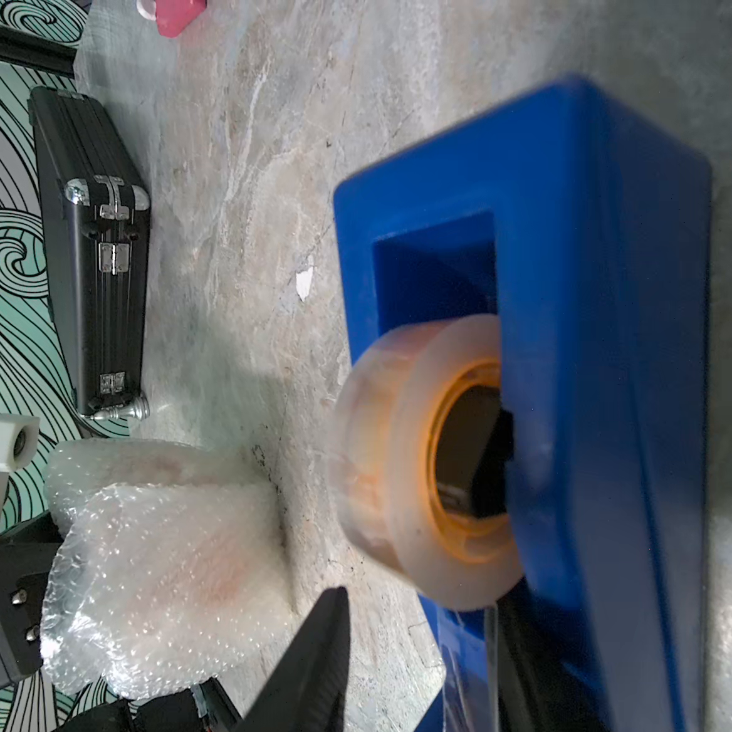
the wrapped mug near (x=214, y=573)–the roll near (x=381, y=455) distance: 22.1cm.
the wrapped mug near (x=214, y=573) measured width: 13.7cm.
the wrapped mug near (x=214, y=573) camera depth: 23.7cm.
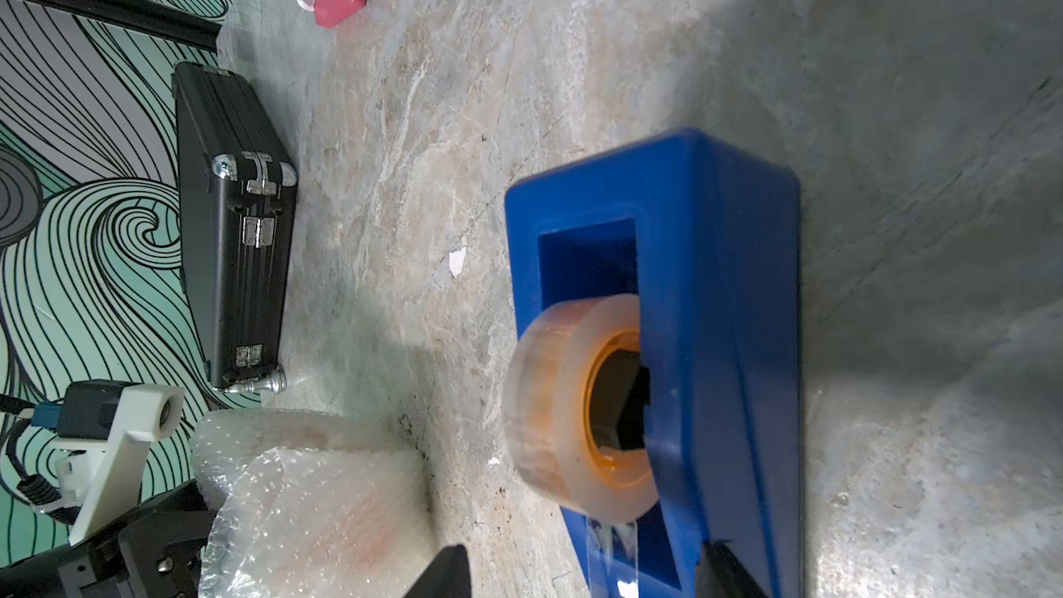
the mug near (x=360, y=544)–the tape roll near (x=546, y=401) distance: 21.9cm.
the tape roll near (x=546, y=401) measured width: 2.7cm.
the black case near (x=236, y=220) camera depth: 39.9cm.
